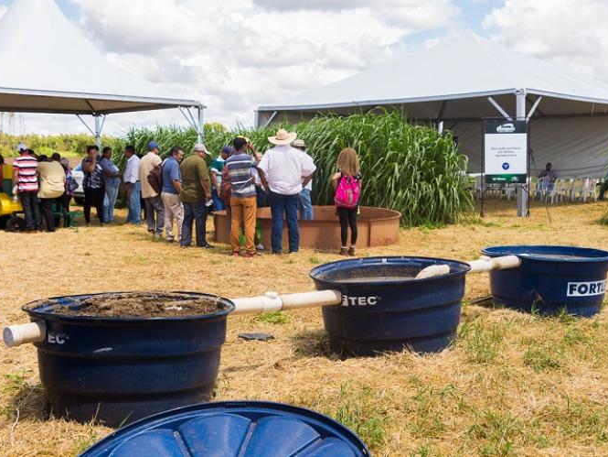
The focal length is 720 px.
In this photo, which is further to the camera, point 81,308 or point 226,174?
point 226,174

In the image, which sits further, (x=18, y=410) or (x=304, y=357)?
(x=304, y=357)

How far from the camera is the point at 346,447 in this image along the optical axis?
2322 millimetres

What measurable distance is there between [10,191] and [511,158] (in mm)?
10202

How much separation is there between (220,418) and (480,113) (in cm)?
2454

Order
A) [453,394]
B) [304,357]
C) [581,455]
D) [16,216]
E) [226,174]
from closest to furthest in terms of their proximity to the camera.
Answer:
1. [581,455]
2. [453,394]
3. [304,357]
4. [226,174]
5. [16,216]

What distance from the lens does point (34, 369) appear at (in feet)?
14.9

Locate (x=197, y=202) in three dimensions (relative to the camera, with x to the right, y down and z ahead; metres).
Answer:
(-1.51, -0.36, 10.17)

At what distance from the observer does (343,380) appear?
4.23 metres

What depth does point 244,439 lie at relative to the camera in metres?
2.40

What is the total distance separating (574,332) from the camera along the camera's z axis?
17.0 ft

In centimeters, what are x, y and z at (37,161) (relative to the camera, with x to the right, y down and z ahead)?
(-480, -120, 1302)

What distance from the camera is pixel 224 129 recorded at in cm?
1811

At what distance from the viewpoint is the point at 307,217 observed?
10.7 m

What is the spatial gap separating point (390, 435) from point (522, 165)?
13.1 m

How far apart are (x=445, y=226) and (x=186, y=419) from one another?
10.9 m

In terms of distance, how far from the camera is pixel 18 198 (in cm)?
1278

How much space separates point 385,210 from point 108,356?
845 centimetres

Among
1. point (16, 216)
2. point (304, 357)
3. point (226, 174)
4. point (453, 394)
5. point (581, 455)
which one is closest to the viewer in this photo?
point (581, 455)

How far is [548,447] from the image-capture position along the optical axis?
3.31 m

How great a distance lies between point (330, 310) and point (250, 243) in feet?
16.0

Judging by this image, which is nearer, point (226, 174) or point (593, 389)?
point (593, 389)

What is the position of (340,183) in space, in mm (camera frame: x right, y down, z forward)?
(477, -584, 9328)
